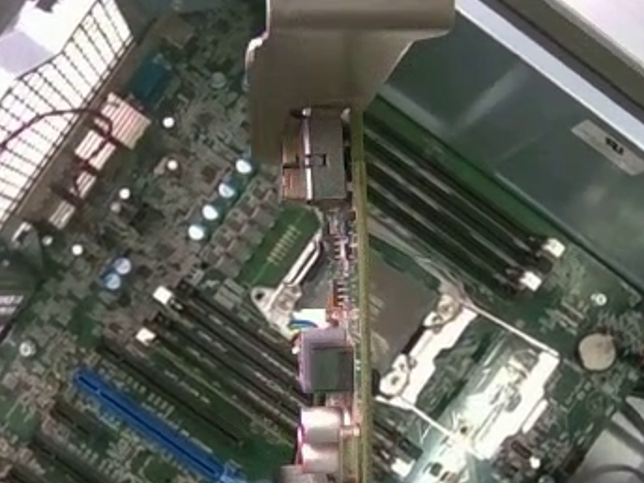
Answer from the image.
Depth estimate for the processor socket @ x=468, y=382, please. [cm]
around 38.4 centimetres

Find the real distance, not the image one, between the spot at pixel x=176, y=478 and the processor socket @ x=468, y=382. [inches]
around 6.3 inches

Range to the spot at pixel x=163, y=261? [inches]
around 14.9 inches

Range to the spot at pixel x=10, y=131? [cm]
around 27.4 centimetres

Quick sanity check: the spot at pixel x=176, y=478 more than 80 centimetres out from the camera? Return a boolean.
false

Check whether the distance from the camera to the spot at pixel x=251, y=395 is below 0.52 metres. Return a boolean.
true

